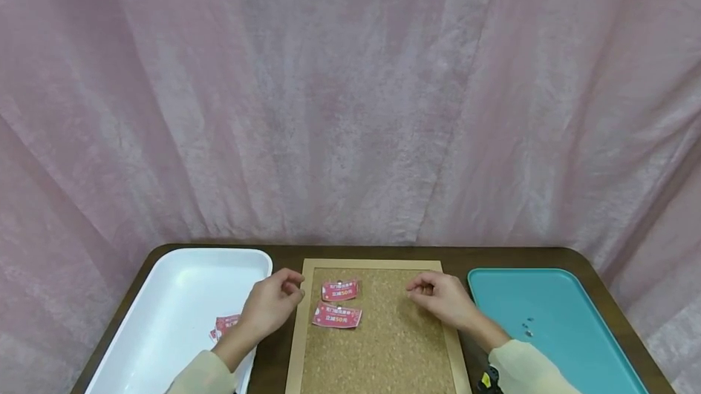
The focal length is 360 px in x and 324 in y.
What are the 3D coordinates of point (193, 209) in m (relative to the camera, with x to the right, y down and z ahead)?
(-0.351, 0.030, 0.783)

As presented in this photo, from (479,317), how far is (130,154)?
2.225ft

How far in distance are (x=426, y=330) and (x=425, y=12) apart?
59.7cm

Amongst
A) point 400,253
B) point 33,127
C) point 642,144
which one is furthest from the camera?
point 400,253

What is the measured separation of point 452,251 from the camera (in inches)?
35.42

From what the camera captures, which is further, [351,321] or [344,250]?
[344,250]

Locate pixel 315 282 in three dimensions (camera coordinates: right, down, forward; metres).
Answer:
(-0.076, 0.199, 0.777)

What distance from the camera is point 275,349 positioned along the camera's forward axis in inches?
26.68

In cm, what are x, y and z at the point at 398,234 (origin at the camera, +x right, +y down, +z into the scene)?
(10.9, 9.5, 84.3)

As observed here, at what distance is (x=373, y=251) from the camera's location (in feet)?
3.01

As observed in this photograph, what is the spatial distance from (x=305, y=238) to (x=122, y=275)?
1.338 feet

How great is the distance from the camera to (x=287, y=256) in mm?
921

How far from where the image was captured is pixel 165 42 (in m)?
0.48

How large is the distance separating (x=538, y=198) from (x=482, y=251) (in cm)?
23.1

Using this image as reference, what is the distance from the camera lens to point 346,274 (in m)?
0.80

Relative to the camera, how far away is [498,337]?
57.0cm

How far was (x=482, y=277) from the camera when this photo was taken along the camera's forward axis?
31.14 inches

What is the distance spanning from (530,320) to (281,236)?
0.54m

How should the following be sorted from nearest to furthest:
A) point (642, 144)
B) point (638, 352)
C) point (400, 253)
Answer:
point (642, 144)
point (638, 352)
point (400, 253)

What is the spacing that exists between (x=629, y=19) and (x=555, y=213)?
423mm

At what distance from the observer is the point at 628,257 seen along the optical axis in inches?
31.22

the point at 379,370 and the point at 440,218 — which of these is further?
the point at 440,218

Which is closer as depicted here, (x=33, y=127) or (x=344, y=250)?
(x=33, y=127)
